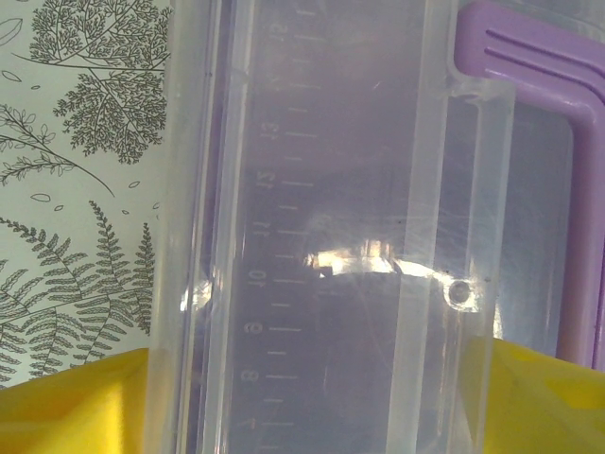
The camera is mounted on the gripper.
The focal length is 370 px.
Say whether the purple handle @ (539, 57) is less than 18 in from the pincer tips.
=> yep
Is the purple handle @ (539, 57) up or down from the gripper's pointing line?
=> up
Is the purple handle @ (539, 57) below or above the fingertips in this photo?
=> above
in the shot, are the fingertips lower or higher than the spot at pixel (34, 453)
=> higher
